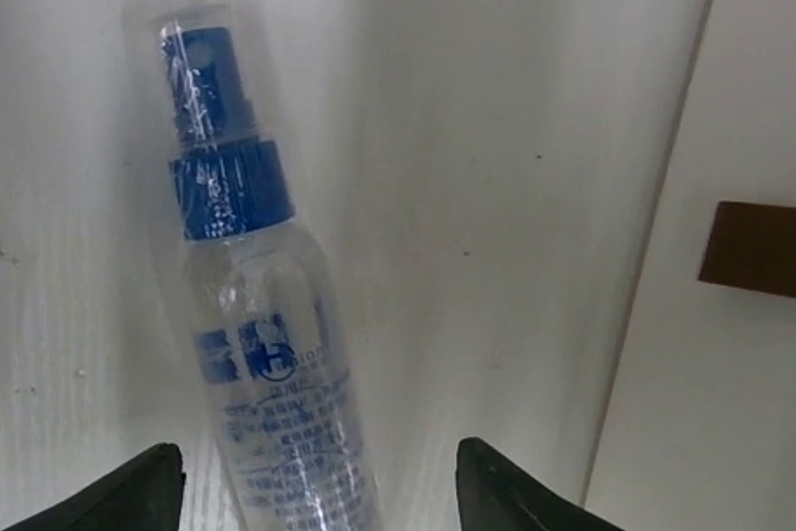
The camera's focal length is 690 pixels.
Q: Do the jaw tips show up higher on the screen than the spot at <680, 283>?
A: no
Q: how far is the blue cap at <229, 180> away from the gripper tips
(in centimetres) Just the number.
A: 6.0
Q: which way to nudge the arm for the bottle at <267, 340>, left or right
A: left
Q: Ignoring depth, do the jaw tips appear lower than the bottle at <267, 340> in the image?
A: yes
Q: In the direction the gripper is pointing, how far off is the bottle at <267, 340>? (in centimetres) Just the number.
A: 1.9
